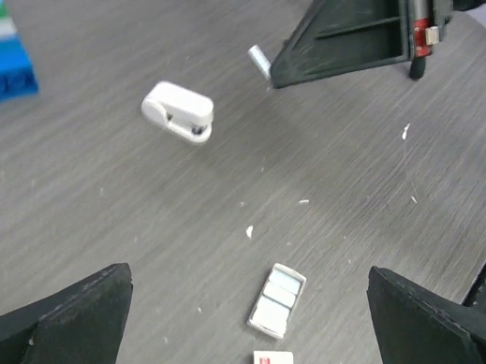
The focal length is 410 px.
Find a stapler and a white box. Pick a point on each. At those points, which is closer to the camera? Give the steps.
Stapler: pixel (177, 108), depth ~ 35.8 cm
White box: pixel (273, 362), depth ~ 30.7 cm
Compare the depths: 30.7 < 35.8
Closer to the camera: white box
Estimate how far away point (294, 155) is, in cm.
41.5
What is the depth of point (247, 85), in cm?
43.9
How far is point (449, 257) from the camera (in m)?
0.411
